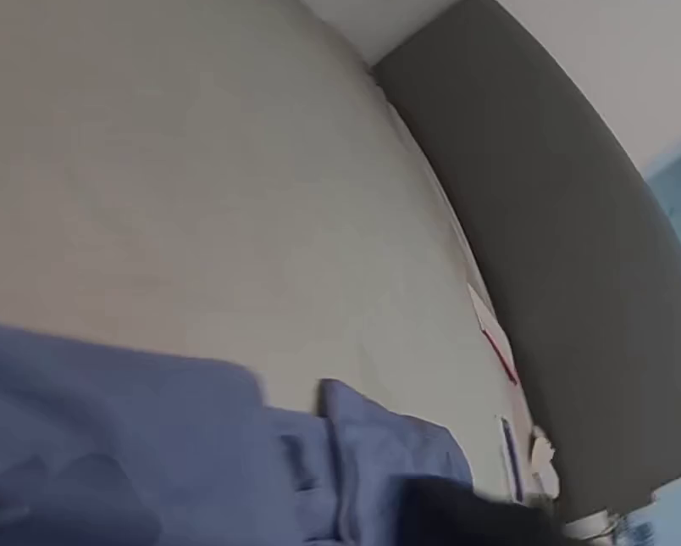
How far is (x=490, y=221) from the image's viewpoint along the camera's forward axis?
1279 mm

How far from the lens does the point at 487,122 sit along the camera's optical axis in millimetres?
1351

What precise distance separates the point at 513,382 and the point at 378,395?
755mm

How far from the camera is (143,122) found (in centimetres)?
30.1

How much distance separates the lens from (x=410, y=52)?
1.549m

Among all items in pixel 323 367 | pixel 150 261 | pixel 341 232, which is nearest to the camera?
pixel 150 261

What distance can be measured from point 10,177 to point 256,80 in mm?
395

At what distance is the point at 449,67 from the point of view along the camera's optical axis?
4.777 feet

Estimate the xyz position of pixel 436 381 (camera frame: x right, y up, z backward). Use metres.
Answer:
(0.121, -0.128, -0.579)

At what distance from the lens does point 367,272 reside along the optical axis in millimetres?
524

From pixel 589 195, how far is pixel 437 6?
0.835 m

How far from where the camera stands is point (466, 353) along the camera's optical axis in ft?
2.521

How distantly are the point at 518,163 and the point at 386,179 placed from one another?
0.629 meters

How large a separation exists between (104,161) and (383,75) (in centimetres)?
150.0

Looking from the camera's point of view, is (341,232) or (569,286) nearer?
(341,232)

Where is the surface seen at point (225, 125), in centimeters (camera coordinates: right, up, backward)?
(-9.7, 13.1, -40.4)

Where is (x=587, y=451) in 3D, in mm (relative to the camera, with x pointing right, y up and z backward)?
(594, -394, -1004)

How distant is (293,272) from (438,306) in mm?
401

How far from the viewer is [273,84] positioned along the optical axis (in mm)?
576

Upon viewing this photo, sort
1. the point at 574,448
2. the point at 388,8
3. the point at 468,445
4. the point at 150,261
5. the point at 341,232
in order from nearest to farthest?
the point at 150,261, the point at 341,232, the point at 468,445, the point at 574,448, the point at 388,8

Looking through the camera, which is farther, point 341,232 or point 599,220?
point 599,220

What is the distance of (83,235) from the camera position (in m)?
0.212

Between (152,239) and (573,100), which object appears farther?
(573,100)
